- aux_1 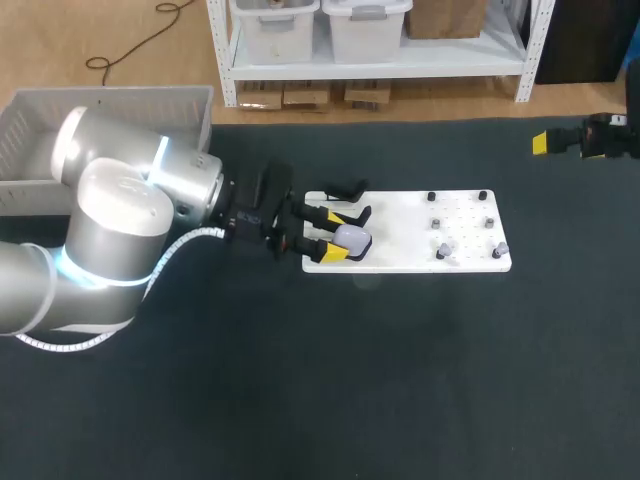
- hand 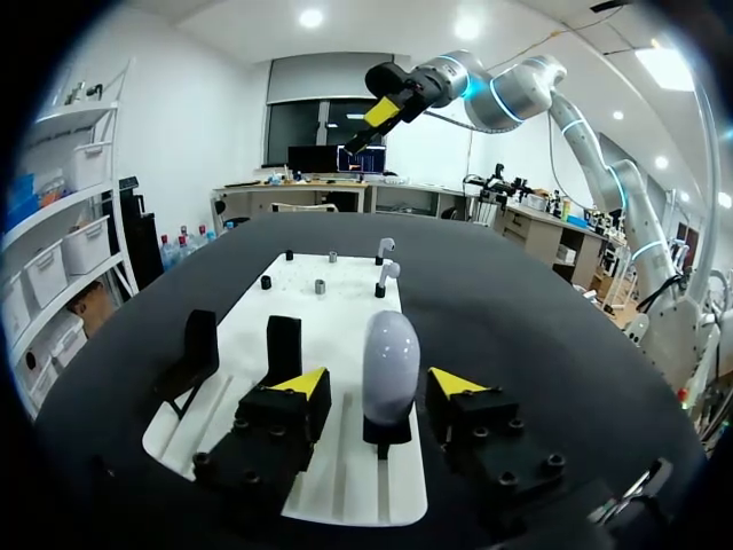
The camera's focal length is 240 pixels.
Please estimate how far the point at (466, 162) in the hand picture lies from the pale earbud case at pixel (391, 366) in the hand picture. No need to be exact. ~3115 mm
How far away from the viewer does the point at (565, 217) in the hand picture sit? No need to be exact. ~1623 mm
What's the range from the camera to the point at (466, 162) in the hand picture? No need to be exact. ~2593 mm
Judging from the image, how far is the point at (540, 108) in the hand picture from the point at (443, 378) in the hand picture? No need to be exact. ~442 mm
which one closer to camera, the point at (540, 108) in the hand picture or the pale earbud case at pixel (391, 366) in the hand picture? The pale earbud case at pixel (391, 366) in the hand picture
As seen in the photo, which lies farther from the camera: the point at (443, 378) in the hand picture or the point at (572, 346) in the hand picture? The point at (572, 346) in the hand picture
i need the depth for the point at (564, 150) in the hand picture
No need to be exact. ~2252 mm
